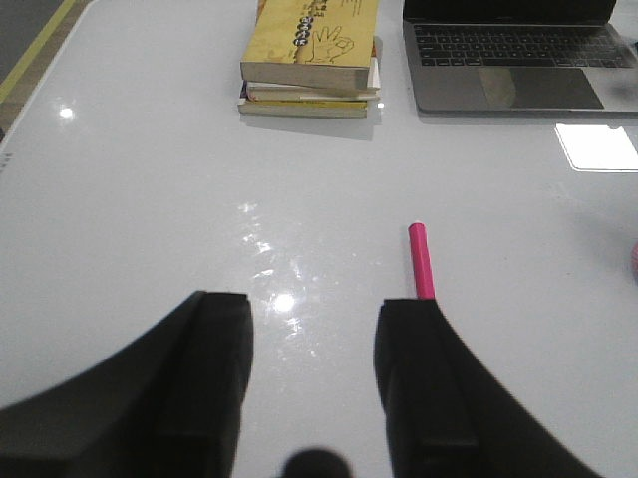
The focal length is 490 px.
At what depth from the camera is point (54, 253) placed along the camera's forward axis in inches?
17.85

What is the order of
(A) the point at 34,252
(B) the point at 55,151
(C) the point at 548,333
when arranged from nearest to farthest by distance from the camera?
(C) the point at 548,333, (A) the point at 34,252, (B) the point at 55,151

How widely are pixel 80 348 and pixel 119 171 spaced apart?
201 mm

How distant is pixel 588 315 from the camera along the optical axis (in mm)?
418

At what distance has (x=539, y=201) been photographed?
50.1 cm

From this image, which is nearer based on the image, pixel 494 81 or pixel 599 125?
pixel 599 125

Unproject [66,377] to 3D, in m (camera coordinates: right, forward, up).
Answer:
(-0.195, 0.379, -0.124)

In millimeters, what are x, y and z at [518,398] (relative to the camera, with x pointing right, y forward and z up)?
(151, 373, -138)

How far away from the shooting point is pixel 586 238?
47.1 cm

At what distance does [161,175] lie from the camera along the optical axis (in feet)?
1.71

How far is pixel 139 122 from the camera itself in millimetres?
575

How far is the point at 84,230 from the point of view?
1.548ft

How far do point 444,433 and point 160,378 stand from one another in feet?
0.15

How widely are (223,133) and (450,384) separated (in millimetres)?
514

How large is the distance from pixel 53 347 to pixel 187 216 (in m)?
0.16

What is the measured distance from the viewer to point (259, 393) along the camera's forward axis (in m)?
0.37

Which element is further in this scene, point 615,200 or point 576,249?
point 615,200

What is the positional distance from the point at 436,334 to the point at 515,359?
0.33 meters

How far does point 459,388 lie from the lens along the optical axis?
8.4 cm

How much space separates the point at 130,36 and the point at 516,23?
553mm

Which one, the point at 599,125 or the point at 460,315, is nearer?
the point at 460,315

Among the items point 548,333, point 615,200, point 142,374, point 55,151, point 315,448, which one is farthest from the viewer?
point 55,151

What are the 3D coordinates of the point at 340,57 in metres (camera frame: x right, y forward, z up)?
(0.023, 0.548, 0.179)
